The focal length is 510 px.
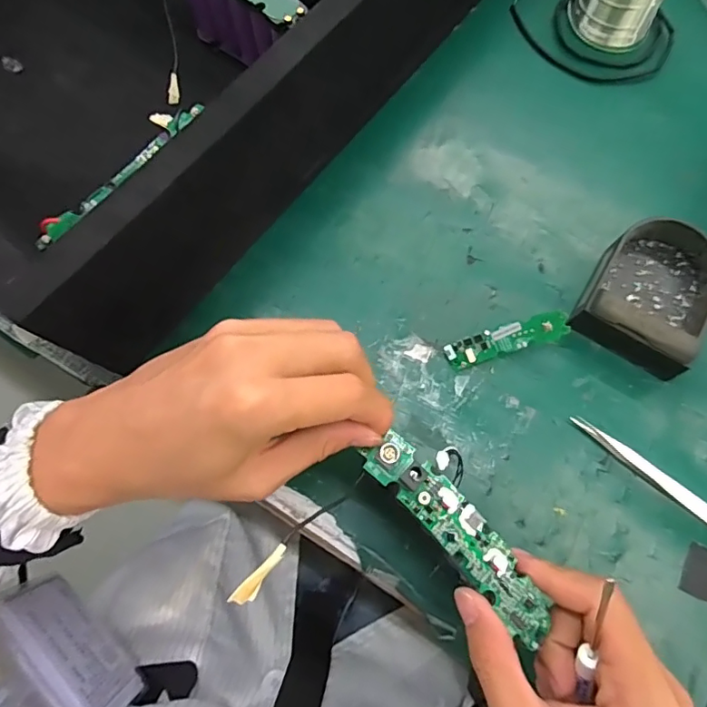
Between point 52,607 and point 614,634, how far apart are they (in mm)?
317

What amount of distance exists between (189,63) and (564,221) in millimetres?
316

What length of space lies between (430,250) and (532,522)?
0.638ft

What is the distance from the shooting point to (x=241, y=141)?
278 mm

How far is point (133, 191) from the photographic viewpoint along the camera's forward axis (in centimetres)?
25.9

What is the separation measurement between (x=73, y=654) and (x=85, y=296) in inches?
8.54

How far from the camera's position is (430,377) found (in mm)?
346

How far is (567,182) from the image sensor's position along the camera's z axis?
0.378 metres

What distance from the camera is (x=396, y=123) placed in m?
0.396

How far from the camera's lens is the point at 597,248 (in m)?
0.360

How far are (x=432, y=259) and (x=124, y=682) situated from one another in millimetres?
335

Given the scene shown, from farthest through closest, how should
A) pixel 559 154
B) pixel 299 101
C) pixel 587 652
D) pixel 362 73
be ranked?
pixel 559 154, pixel 362 73, pixel 299 101, pixel 587 652

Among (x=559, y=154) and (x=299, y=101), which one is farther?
(x=559, y=154)

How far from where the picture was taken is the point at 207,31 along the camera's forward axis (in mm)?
378

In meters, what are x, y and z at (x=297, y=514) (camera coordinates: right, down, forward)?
(-0.034, 0.098, 0.330)

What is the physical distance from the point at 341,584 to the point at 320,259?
315mm

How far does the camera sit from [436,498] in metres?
0.249

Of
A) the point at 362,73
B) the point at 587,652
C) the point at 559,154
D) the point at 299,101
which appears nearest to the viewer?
the point at 587,652

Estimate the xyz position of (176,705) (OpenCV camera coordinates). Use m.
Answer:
(-0.105, 0.209, 0.333)

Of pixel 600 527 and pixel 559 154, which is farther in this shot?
pixel 559 154

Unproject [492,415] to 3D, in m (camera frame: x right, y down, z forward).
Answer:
(0.093, 0.040, 0.341)

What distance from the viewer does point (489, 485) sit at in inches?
12.95

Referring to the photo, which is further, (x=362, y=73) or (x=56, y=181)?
(x=56, y=181)
